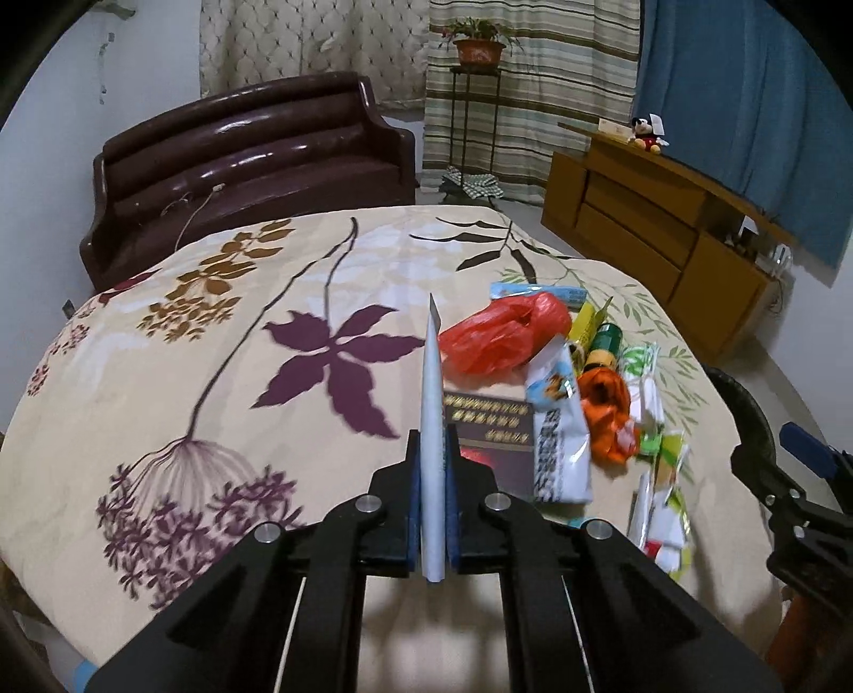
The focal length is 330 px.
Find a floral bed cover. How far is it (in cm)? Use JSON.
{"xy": [244, 383], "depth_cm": 20.4}
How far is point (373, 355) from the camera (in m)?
0.226
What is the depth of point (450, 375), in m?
0.217
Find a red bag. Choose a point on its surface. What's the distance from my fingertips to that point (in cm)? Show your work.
Where the fingertips would meet: pixel (430, 443), depth ~ 13.1 cm
Red bag: pixel (499, 338), depth ~ 20.0 cm
Ahead = object depth - fingertip depth = 20.0 - 13.1 = 6.9 cm
Right of the fingertips ~ 4.2 cm
Down from the fingertips ~ -4.7 cm
Distance = sqrt(ahead**2 + right**2 + down**2) = sqrt(6.9**2 + 4.2**2 + (-4.7)**2) = 9.3 cm
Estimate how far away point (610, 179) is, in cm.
122.0
